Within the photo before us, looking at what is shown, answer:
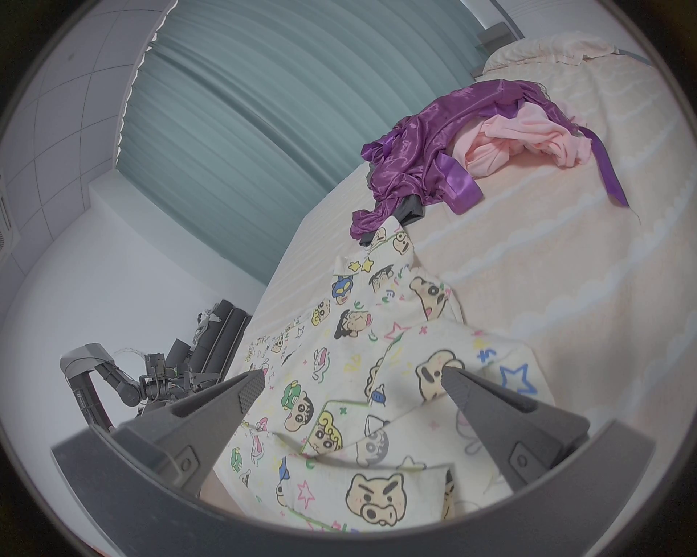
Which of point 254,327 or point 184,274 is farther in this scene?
point 184,274

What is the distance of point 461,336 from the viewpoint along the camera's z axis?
118 millimetres

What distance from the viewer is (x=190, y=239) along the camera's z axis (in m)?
1.823

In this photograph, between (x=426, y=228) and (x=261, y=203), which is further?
(x=261, y=203)

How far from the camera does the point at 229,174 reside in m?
1.380

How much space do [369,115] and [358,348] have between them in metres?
1.469

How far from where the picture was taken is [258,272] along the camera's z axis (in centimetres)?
225.7

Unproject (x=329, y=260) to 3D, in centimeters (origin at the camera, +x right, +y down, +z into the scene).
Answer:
(-4.7, -4.5, 45.3)

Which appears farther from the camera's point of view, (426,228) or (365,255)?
(365,255)

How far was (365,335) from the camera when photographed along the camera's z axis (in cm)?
21.0

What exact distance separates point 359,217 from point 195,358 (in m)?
2.030

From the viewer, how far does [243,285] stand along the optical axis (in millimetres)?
2193

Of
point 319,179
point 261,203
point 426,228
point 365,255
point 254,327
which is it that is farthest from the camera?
point 261,203

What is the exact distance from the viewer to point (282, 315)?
0.471m

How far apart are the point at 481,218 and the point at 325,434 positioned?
0.289 metres

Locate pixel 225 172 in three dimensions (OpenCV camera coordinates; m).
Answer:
(-1.107, -0.962, 1.360)

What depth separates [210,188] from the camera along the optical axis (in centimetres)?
145.8

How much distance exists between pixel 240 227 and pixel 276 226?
432mm

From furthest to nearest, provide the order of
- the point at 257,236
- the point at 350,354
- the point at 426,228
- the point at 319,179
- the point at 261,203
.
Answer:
1. the point at 257,236
2. the point at 261,203
3. the point at 319,179
4. the point at 426,228
5. the point at 350,354

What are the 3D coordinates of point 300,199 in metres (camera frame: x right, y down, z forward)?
(-0.426, -0.694, 1.549)

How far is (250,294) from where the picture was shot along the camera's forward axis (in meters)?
2.228

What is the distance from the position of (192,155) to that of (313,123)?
116.7cm

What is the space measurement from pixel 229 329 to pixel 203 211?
1303 millimetres
